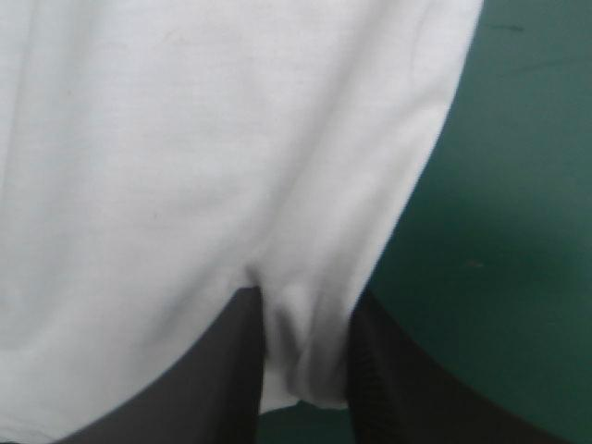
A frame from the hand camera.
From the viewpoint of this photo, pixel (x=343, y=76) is 105 millimeters away.
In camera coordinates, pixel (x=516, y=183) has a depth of 107 millimeters.
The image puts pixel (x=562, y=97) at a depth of 100 millimeters.
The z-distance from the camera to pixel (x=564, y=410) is 121 millimeters.
